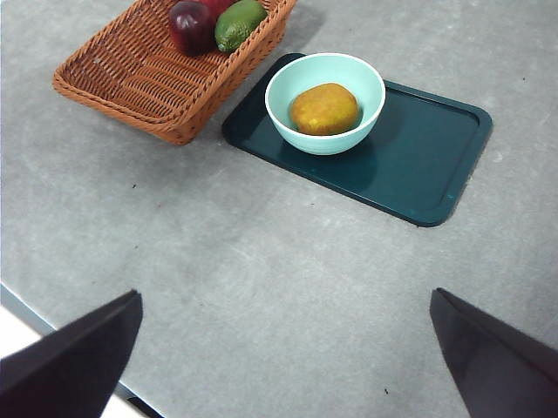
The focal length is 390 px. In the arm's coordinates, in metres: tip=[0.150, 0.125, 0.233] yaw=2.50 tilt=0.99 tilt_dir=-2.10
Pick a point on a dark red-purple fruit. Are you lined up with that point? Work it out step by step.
Dark red-purple fruit: at (192, 24)
Spot straight below the gripper: (331, 408)
Error right in the picture ≈ -0.138 m
Error up in the picture ≈ 0.406 m
Picture right, in the arm's axes = (cos(yaw), sin(yaw)) = (cos(2.50), sin(2.50)) = (-0.801, 0.598)
Picture up, in the arm's axes = (-sin(yaw), cos(yaw)) = (-0.598, -0.801)
Move = error right · picture right + error up · picture up = -0.138 · (-0.801, 0.598) + 0.406 · (-0.598, -0.801) = (-0.132, -0.408) m
Target = tip + move = (0.150, 0.125) + (-0.132, -0.408) = (0.018, -0.283) m
Distance to move = √((-0.132)² + (-0.408)²) = 0.429 m
Lined up (within 0.02 m)? 0.429 ≥ 0.02, so no
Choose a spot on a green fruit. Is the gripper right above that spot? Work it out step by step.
Green fruit: at (239, 24)
Spot straight below the gripper: (331, 408)
Error right in the picture ≈ -0.080 m
Error up in the picture ≈ 0.403 m
Picture right, in the arm's axes = (cos(yaw), sin(yaw)) = (cos(2.50), sin(2.50)) = (-0.801, 0.598)
Picture up, in the arm's axes = (-sin(yaw), cos(yaw)) = (-0.598, -0.801)
Move = error right · picture right + error up · picture up = -0.080 · (-0.801, 0.598) + 0.403 · (-0.598, -0.801) = (-0.177, -0.371) m
Target = tip + move = (0.150, 0.125) + (-0.177, -0.371) = (-0.027, -0.246) m
Distance to move = √((-0.177)² + (-0.371)²) = 0.411 m
Lined up (within 0.02 m)? 0.411 ≥ 0.02, so no
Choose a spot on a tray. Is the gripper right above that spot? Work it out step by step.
Tray: at (419, 165)
Spot straight below the gripper: (331, 408)
Error right in the picture ≈ 0.103 m
Error up in the picture ≈ 0.219 m
Picture right, in the arm's axes = (cos(yaw), sin(yaw)) = (cos(2.50), sin(2.50)) = (-0.801, 0.598)
Picture up, in the arm's axes = (-sin(yaw), cos(yaw)) = (-0.598, -0.801)
Move = error right · picture right + error up · picture up = 0.103 · (-0.801, 0.598) + 0.219 · (-0.598, -0.801) = (-0.213, -0.114) m
Target = tip + move = (0.150, 0.125) + (-0.213, -0.114) = (-0.063, 0.011) m
Distance to move = √((-0.213)² + (-0.114)²) = 0.242 m
Lined up (within 0.02 m)? 0.242 ≥ 0.02, so no
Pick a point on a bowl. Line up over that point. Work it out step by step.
Bowl: at (285, 86)
Spot straight below the gripper: (331, 408)
Error right in the picture ≈ -0.028 m
Error up in the picture ≈ 0.308 m
Picture right, in the arm's axes = (cos(yaw), sin(yaw)) = (cos(2.50), sin(2.50)) = (-0.801, 0.598)
Picture up, in the arm's axes = (-sin(yaw), cos(yaw)) = (-0.598, -0.801)
Move = error right · picture right + error up · picture up = -0.028 · (-0.801, 0.598) + 0.308 · (-0.598, -0.801) = (-0.162, -0.263) m
Target = tip + move = (0.150, 0.125) + (-0.162, -0.263) = (-0.012, -0.138) m
Distance to move = √((-0.162)² + (-0.263)²) = 0.309 m
Lined up before the move (within 0.02 m)? 0.309 ≥ 0.02, so no
